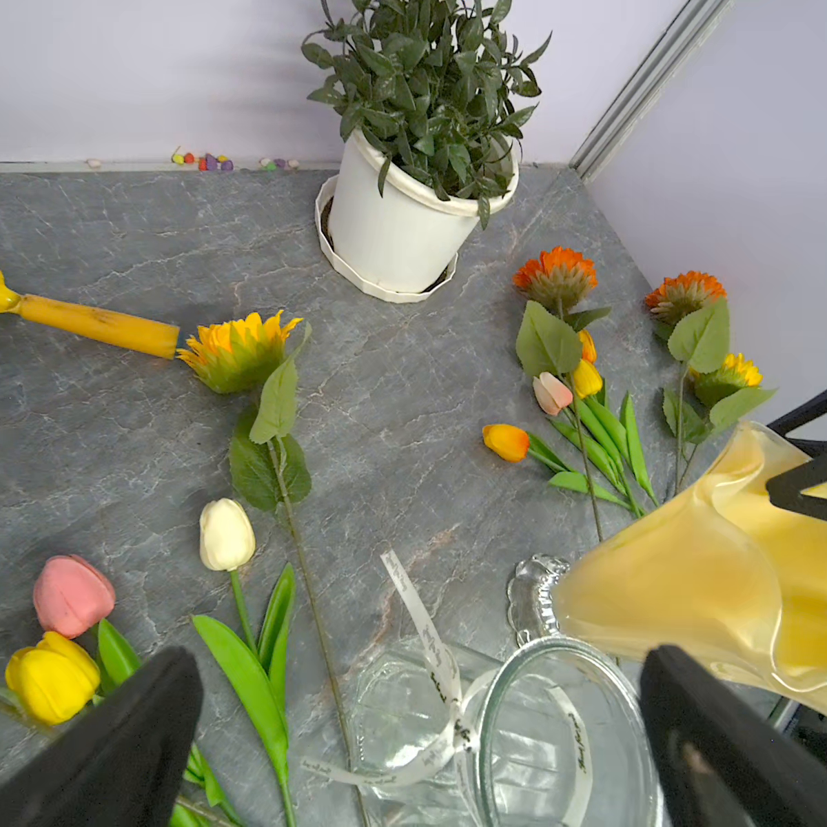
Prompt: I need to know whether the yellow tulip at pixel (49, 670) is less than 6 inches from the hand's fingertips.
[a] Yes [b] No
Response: b

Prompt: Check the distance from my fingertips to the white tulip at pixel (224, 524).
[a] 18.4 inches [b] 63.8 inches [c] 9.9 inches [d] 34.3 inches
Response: c

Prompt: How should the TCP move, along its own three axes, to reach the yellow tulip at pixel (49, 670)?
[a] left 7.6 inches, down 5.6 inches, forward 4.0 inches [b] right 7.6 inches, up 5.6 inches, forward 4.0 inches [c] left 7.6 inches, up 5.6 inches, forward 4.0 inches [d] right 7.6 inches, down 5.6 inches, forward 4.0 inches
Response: a

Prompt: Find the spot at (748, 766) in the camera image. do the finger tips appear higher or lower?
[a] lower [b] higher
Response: b

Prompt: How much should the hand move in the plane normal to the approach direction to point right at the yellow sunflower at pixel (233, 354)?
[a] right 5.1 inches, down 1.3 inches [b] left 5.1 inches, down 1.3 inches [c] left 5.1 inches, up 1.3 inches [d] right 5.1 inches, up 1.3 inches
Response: b

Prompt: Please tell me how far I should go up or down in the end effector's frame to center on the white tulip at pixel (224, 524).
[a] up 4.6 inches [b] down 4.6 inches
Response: b

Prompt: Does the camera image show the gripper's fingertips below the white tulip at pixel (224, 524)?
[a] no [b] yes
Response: b

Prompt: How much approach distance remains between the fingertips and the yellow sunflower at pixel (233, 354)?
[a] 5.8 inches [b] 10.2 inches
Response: b

